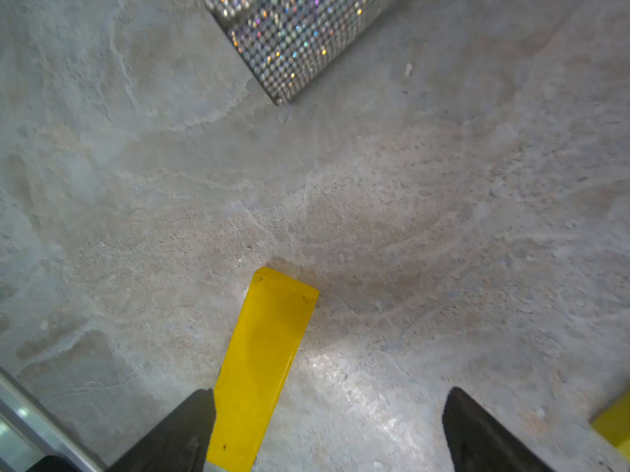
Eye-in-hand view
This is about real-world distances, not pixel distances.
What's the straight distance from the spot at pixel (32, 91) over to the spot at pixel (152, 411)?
Approximately 15.7 cm.
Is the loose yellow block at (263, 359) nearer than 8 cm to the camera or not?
no
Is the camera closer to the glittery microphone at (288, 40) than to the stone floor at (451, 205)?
yes
